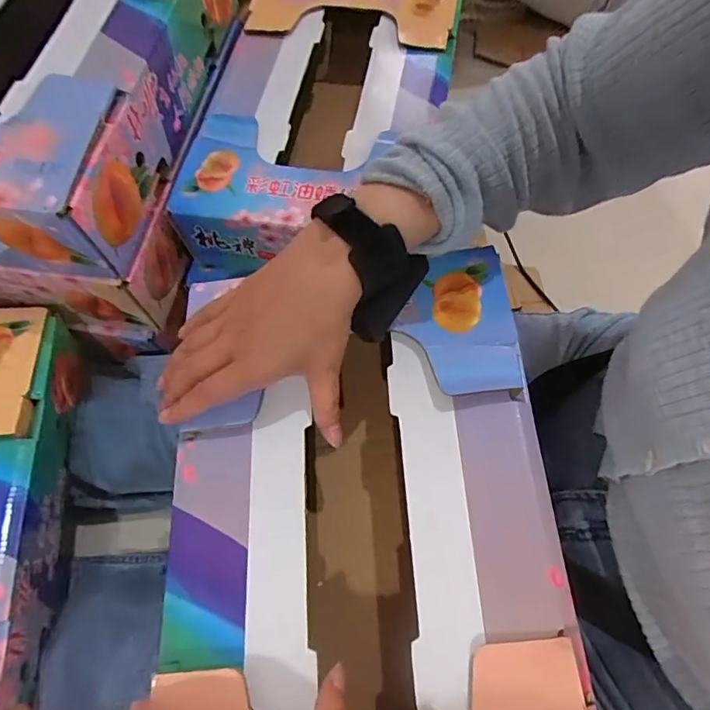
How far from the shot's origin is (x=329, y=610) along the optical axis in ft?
1.279

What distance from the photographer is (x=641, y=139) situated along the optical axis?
0.288m

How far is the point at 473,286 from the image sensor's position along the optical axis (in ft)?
1.253

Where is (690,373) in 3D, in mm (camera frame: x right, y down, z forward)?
(150, 8, 221)

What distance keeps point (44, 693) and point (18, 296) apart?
0.353 metres

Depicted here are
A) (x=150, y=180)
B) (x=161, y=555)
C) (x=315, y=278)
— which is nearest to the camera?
(x=315, y=278)

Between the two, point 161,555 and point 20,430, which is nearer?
point 20,430

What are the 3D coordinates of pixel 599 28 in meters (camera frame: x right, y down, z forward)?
(0.138, -0.184, 0.280)

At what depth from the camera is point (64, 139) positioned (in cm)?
40.8

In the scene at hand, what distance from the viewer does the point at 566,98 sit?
0.973 feet

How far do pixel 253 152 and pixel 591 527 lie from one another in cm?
45.6

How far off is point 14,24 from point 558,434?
0.688m

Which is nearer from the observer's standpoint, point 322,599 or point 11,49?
point 322,599

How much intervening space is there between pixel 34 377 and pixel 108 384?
85 millimetres

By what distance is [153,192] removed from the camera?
1.644 ft

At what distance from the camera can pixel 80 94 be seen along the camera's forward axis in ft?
1.385

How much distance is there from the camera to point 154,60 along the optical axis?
1.513 feet

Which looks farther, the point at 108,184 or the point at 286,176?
the point at 286,176

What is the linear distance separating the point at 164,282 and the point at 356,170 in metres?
0.227

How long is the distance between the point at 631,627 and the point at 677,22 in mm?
328

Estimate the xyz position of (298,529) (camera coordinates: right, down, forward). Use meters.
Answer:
(-0.037, 0.116, 0.343)

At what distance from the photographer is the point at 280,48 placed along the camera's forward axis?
612 mm

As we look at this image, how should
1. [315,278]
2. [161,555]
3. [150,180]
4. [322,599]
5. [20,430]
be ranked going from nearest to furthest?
[315,278]
[322,599]
[20,430]
[150,180]
[161,555]
